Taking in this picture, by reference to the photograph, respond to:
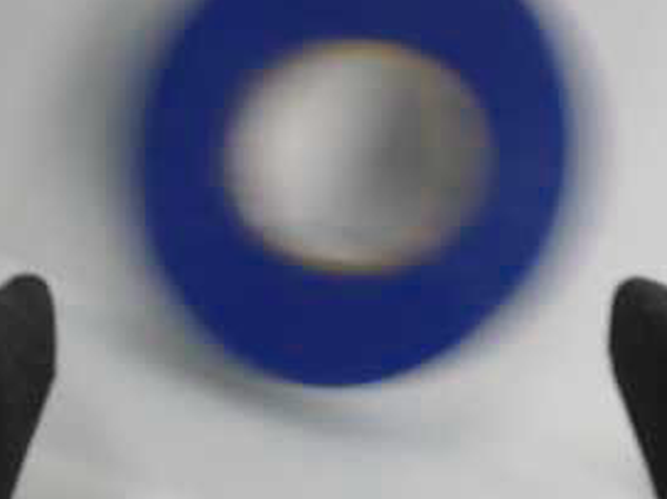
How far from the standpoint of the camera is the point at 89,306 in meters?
0.269

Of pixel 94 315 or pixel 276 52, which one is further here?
pixel 94 315

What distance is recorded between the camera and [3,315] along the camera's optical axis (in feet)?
0.491

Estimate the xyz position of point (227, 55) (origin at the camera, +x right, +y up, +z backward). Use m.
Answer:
(-0.016, 0.030, -0.243)

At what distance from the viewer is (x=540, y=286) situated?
26.7 centimetres

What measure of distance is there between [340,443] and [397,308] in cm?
3.1

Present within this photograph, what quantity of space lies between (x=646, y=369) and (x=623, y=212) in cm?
11.4

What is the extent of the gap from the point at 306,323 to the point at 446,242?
26 millimetres

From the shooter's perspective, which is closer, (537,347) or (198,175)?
(198,175)

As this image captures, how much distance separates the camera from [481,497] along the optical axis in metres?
0.259

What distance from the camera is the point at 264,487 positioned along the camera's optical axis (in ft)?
0.815

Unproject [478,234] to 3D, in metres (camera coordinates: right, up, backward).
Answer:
(0.023, 0.002, -0.244)

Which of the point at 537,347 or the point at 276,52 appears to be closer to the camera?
the point at 276,52

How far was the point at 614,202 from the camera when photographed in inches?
10.43

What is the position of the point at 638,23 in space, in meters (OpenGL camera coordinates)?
(0.051, 0.038, -0.262)

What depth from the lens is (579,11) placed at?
0.262 meters

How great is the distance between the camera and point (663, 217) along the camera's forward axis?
0.869 ft

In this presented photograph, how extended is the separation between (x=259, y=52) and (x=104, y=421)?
0.065 m

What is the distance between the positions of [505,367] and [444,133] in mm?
42

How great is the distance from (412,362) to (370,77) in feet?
0.164

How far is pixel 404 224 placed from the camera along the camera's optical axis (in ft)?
0.860
